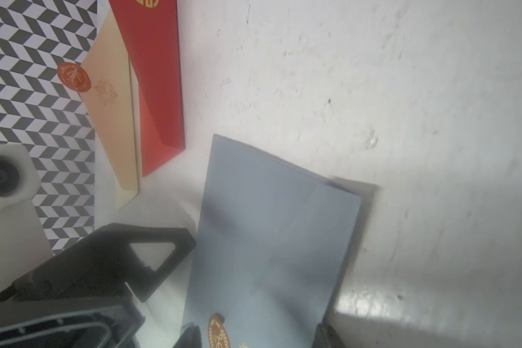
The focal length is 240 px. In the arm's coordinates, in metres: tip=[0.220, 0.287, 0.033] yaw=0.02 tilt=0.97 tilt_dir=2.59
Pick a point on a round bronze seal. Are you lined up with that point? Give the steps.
Round bronze seal: pixel (220, 347)
Where the gripper would land if lowered vertically: (286, 317)
Gap right in the picture ≈ -0.053 m
Gap up in the picture ≈ -0.037 m
Picture right, in the arm's axes = (cos(yaw), sin(yaw)) = (cos(0.02), sin(0.02)) = (1.000, 0.020)
Picture up, in the arm's axes = (-sin(yaw), cos(yaw)) = (-0.020, 1.000)
Move = gap right · picture right + gap up · picture up = -0.053 · (1.000, 0.020) + (-0.037) · (-0.020, 1.000) = (-0.052, -0.038) m
Target = tip + move = (0.220, 0.287) + (-0.052, -0.038) = (0.168, 0.249) m
Length of the move = √((-0.052)² + (-0.038)²) = 0.064 m
Lined up (within 0.02 m)? 0.064 ≥ 0.02, so no
